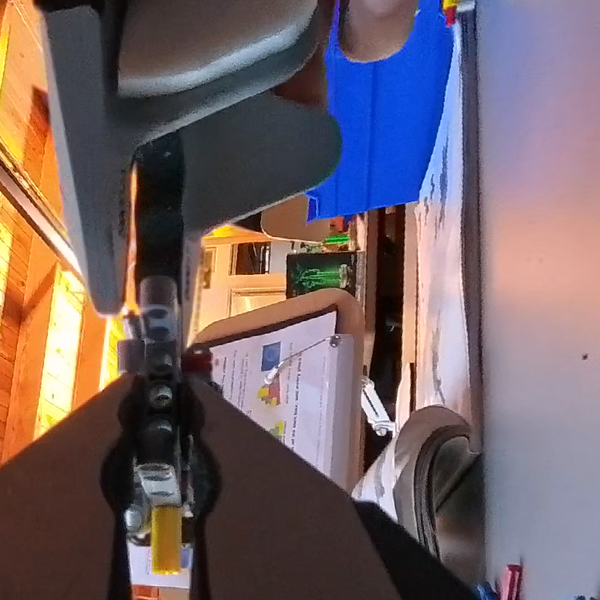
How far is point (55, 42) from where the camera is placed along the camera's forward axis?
136 millimetres

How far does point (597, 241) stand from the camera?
0.600 ft

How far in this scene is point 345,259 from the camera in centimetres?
229.8

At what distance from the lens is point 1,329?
182.57 inches

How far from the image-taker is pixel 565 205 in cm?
21.2

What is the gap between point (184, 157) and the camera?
0.19 metres

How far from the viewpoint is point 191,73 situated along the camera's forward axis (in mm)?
139

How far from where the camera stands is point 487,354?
11.99 inches
